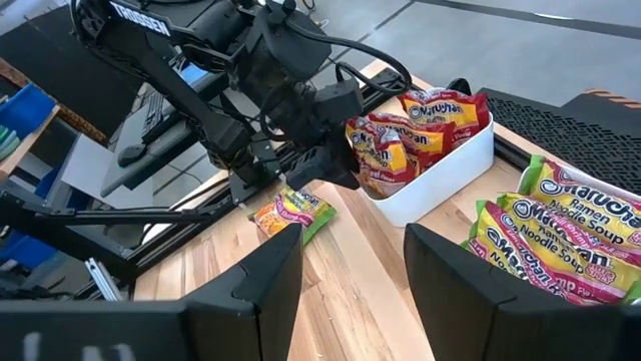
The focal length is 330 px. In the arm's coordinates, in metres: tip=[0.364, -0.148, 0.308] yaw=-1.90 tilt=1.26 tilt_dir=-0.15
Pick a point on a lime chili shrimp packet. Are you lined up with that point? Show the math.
Lime chili shrimp packet: at (604, 215)
Spot straight below the gripper: below the image
Gap right in the image ≈ 0.150 m
Gap up in the image ≈ 0.122 m
Image right, in the arm's axes = (cos(yaw), sin(yaw)) = (cos(-1.90), sin(-1.90)) = (-0.323, -0.946)
Image up, in the arm's axes = (-sin(yaw), cos(yaw)) = (0.946, -0.323)
Move = gap right × image right + gap up × image up = 0.150 × (-0.323, -0.946) + 0.122 × (0.946, -0.323) = (0.067, -0.181) m
Target = tip + move = (0.364, -0.148) + (0.067, -0.181) = (0.431, -0.329) m
Distance to move = √(0.067² + (-0.181)²) = 0.193 m
Lined up (within 0.02 m)? 0.193 ≥ 0.02, so no
